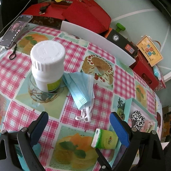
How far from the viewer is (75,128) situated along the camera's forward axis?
157mm

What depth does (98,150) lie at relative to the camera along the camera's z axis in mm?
126

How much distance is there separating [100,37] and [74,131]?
0.361m

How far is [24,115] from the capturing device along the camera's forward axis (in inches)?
4.89

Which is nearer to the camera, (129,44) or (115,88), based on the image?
(115,88)

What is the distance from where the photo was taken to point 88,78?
19.5 centimetres

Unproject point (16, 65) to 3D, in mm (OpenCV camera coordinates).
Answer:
(-182, -57, 152)

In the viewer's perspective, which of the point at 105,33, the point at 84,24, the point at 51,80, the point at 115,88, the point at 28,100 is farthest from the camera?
the point at 105,33

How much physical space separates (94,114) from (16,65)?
0.246 meters

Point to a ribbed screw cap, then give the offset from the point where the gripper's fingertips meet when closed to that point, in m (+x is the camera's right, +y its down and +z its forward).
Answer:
(47,65), offset (-0.033, -0.067, -0.039)

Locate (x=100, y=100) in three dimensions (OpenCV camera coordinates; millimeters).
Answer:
(42, 38, 214)

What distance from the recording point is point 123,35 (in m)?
0.504

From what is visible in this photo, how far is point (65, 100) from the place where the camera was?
0.176m

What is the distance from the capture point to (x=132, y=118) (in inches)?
7.87

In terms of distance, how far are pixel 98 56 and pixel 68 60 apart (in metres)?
0.114

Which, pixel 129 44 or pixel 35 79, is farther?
pixel 129 44

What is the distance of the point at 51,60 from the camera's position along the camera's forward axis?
0.291 feet

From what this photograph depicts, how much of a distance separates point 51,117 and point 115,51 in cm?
37.1
